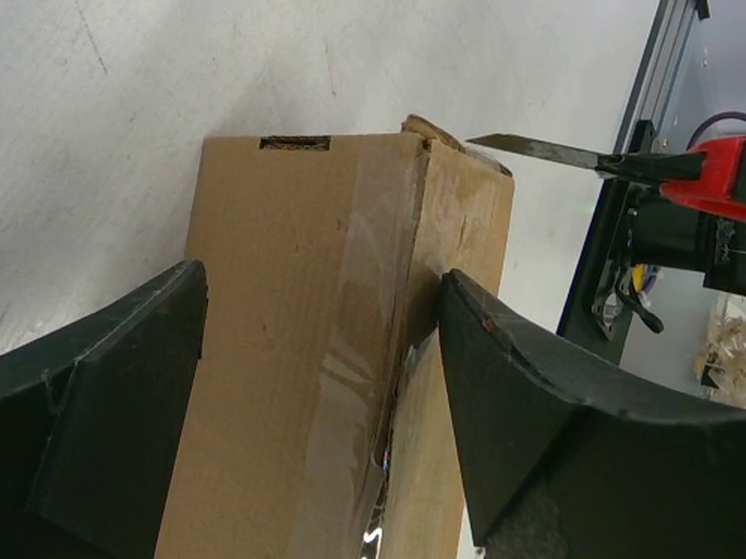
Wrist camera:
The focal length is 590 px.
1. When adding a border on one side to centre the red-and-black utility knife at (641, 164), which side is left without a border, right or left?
left
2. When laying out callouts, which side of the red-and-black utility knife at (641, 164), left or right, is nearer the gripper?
left
